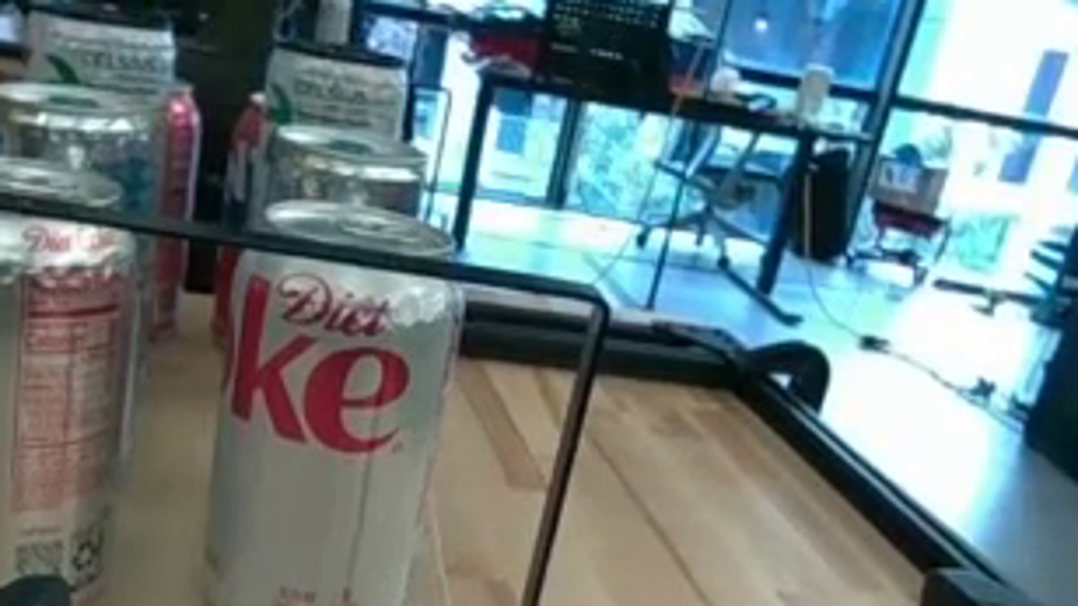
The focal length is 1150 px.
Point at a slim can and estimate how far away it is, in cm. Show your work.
Pixel: (348, 331)
Opposite edges: (216, 438), (430, 472)
Size in the image = sqrt((430 - 216)**2 + (472 - 438)**2) = 217 px
Physical size ~ 6.2 cm
Depth = focal length * physical size / size in the image = 1150 * 6.2 / 217 = 32.9 cm
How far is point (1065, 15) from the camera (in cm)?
408.2
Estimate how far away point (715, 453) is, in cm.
74.4
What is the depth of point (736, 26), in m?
4.014
